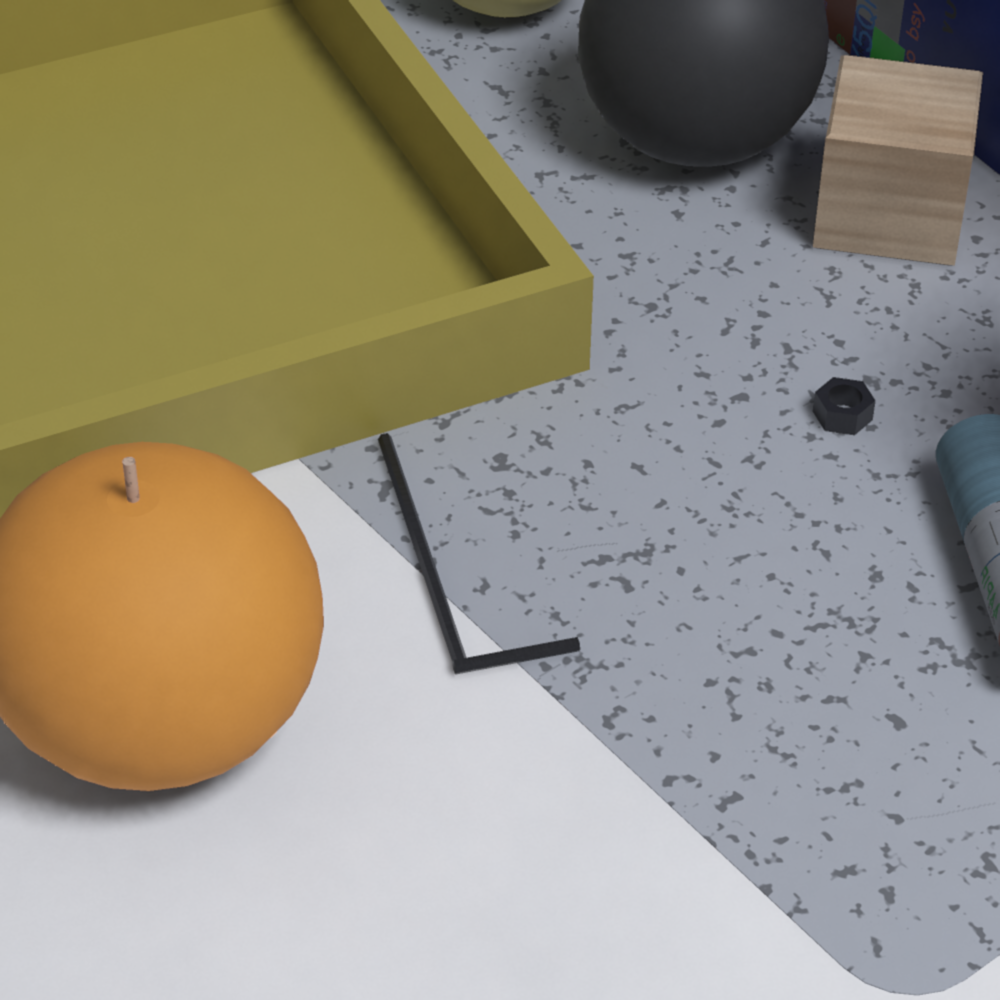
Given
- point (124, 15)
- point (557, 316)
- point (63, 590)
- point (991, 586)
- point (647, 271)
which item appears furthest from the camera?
point (124, 15)

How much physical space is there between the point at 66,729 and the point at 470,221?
0.697 ft

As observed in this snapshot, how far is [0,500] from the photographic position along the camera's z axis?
0.592 meters

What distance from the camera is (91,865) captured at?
537mm

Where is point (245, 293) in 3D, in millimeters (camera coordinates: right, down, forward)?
(-65, -53, 664)

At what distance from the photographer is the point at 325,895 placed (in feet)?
1.745

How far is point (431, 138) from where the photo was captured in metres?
0.683

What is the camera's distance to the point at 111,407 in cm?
59.3

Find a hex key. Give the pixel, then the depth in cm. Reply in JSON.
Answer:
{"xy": [439, 593], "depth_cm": 58.9}

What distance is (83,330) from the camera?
65.3 centimetres

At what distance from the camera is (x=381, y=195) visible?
2.278ft

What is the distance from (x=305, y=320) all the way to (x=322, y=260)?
2.4cm

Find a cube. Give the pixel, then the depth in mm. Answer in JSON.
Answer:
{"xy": [897, 160], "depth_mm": 659}

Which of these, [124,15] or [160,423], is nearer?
[160,423]

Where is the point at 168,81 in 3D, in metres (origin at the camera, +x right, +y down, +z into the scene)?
(-0.093, -0.117, 0.731)

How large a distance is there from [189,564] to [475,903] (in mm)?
91

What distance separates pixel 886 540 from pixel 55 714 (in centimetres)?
20.3

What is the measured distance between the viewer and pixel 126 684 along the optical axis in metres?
0.507
